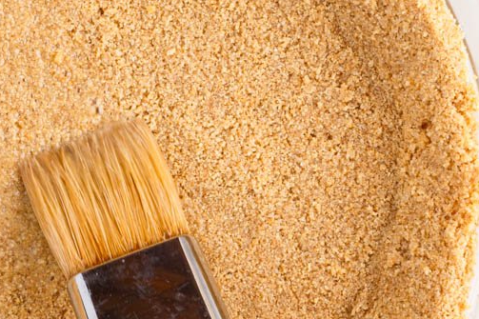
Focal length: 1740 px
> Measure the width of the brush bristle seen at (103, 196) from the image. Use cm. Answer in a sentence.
The width across the brush bristle seen at (103, 196) works out to 3.9 cm.
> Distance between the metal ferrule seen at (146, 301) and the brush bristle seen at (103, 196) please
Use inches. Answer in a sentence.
Measured in 3D, the distance from the metal ferrule seen at (146, 301) to the brush bristle seen at (103, 196) is 1.3 in.
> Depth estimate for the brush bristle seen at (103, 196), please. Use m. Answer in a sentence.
The brush bristle seen at (103, 196) appears at a camera distance of 0.474 m.
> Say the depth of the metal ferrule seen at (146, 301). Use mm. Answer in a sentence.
The metal ferrule seen at (146, 301) appears at a camera distance of 457 mm.
